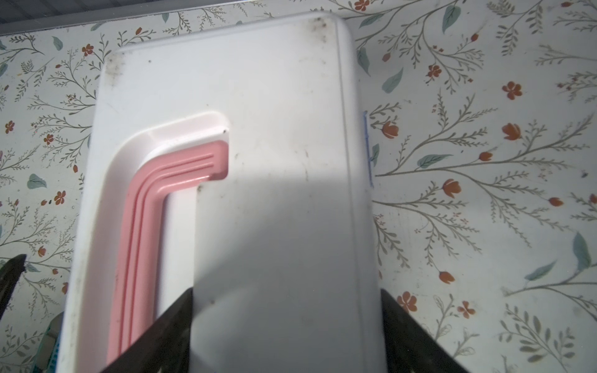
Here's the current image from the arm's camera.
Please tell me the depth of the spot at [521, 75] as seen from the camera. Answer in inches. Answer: About 7.9 inches.
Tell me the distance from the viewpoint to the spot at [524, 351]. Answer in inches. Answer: About 6.4 inches.
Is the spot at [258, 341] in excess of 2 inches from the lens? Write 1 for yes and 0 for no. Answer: 1
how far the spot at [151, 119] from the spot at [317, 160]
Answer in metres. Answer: About 0.084 metres.
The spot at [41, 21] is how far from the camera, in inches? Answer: About 13.3 inches.
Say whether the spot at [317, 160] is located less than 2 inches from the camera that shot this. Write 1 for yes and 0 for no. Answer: 0
